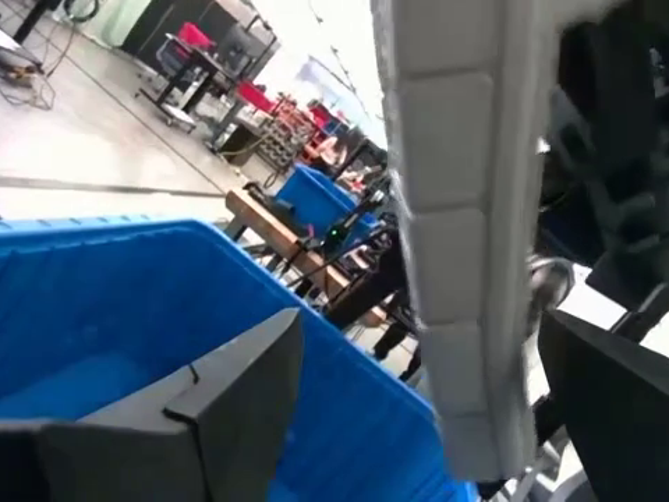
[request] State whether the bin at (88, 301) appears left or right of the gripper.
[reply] Easy: left.
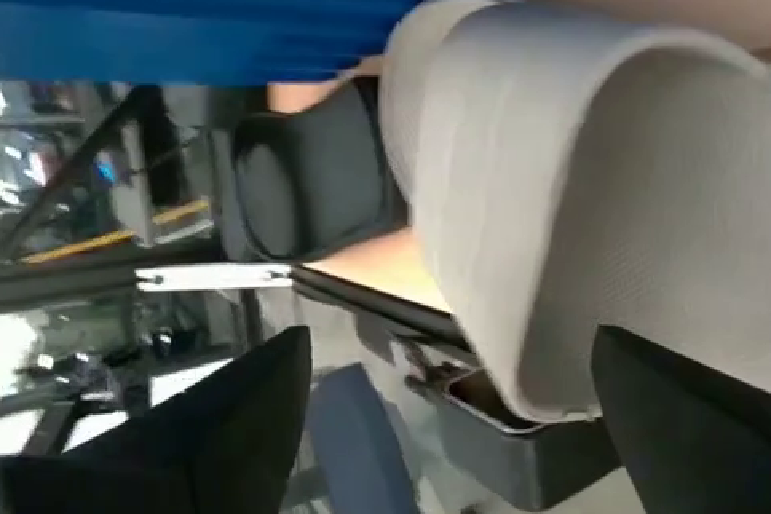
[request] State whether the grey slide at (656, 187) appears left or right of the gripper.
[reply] Easy: right.
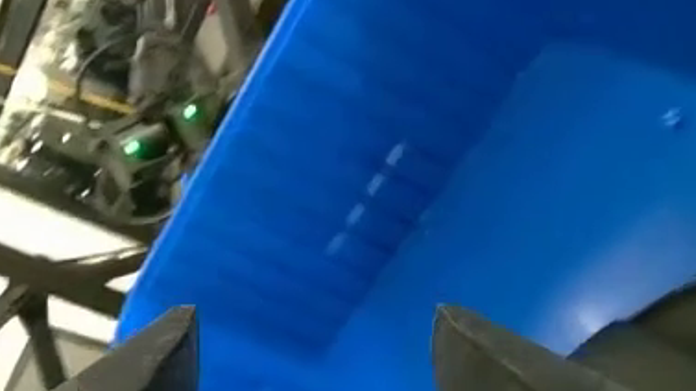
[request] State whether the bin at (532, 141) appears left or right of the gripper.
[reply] Easy: right.
